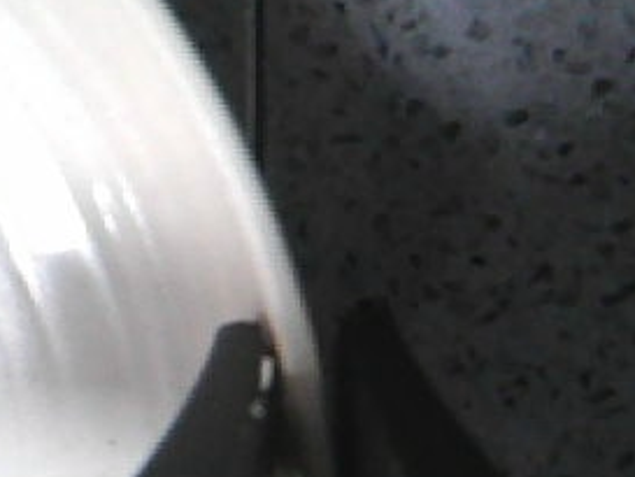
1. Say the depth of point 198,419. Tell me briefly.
Roughly 9.5 cm from the viewpoint.
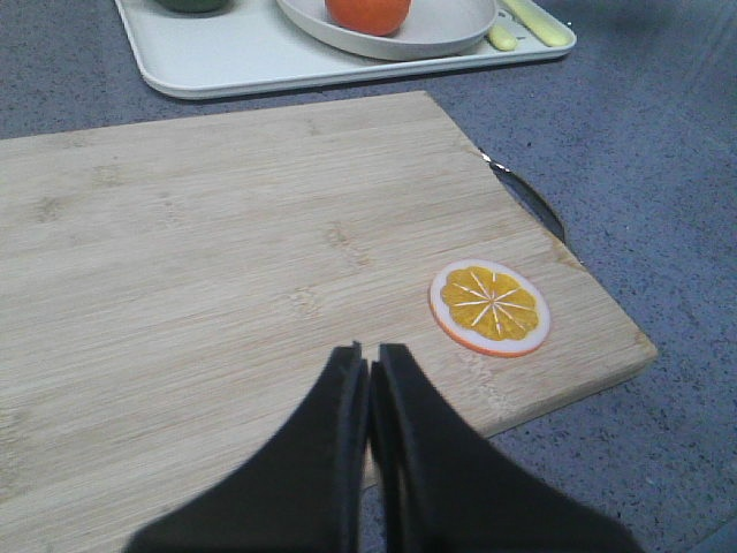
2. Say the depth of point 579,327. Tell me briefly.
Roughly 27.5 cm from the viewpoint.
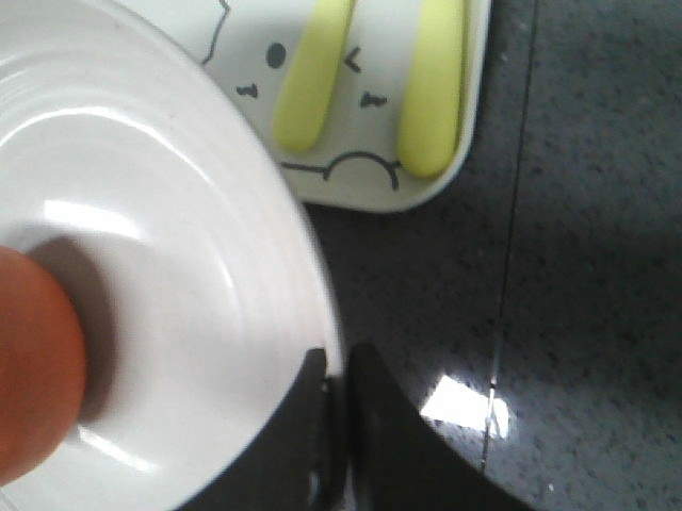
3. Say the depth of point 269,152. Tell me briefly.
Roughly 12.4 cm from the viewpoint.
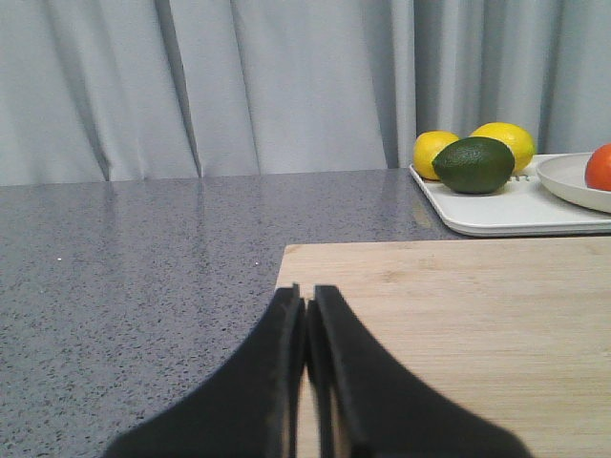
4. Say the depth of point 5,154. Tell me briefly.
Roughly 69.0 cm from the viewpoint.
